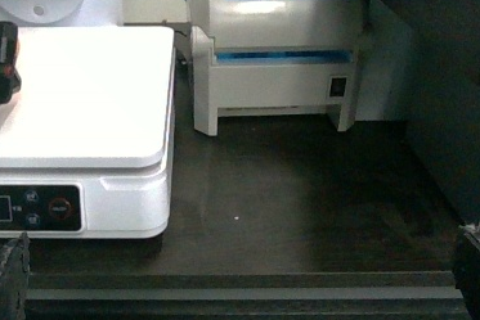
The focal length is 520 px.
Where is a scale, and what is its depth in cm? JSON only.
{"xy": [64, 162], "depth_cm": 36.6}
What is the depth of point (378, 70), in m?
0.533
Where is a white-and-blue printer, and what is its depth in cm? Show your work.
Position in the image: (276, 14)
Edge pixels: (191, 43), (359, 36)
Span in the image = √((359 − 191)² + (43 − 36)²) = 168 px
True span ≈ 16.3 cm
Depth = focal length × true span / span in the image = 520 × 16.3 / 168 = 50.5 cm
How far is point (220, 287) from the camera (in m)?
0.392
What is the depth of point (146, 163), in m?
0.371
